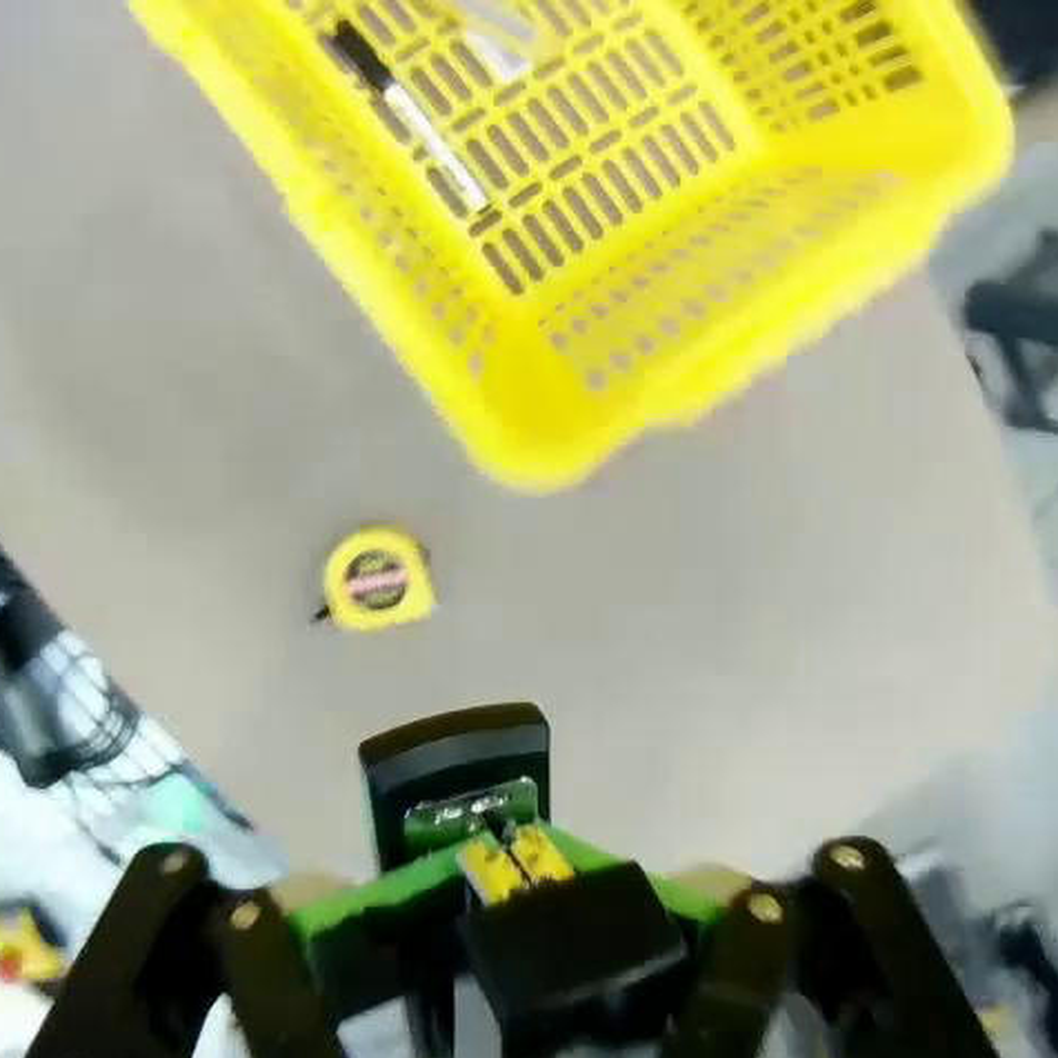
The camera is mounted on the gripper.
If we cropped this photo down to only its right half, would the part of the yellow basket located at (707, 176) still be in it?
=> yes
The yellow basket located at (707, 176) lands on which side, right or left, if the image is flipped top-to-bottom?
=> right
